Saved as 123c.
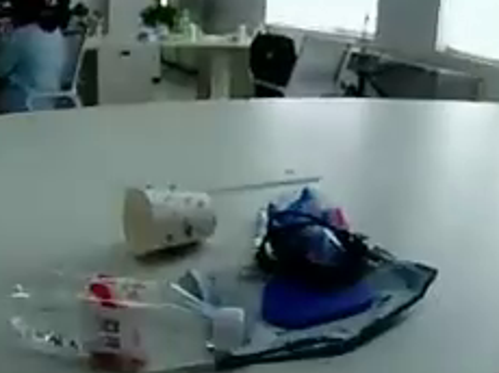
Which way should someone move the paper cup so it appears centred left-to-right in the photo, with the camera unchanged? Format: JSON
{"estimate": "right"}
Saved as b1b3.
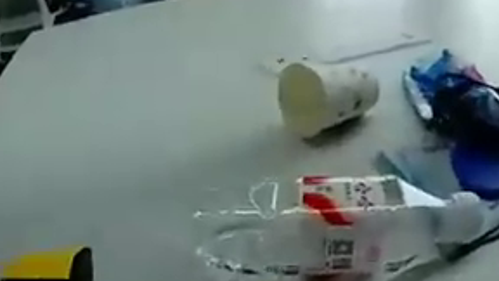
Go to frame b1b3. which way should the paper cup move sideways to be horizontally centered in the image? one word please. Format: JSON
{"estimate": "left"}
